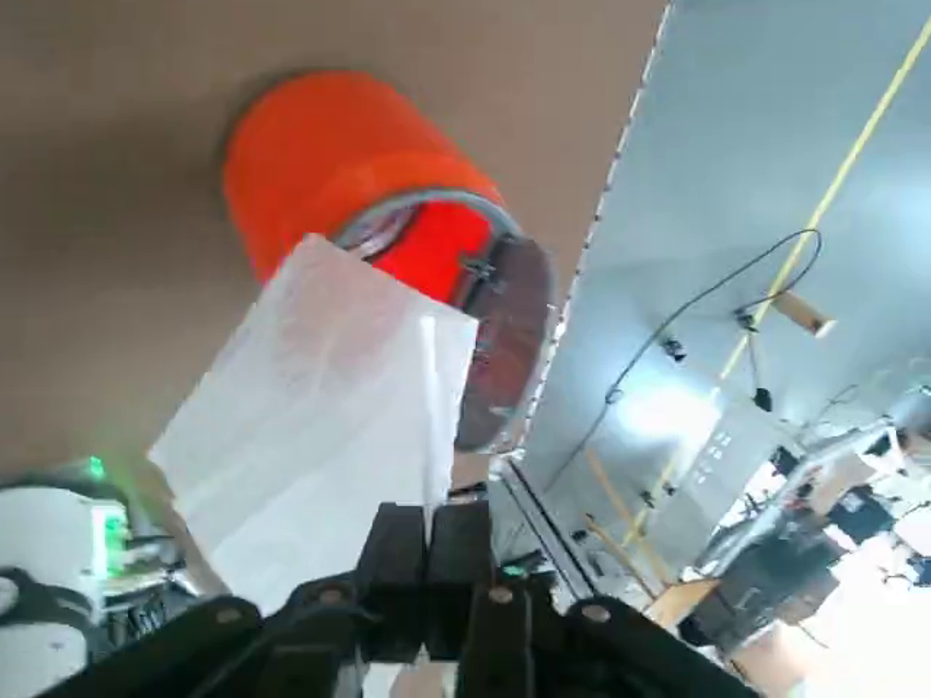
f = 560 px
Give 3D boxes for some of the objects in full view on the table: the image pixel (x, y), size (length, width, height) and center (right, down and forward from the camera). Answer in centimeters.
- orange cylindrical container: [345, 157]; [18.9, 14.1, 20.4]; [-6.3, -11.0, 43.1] cm

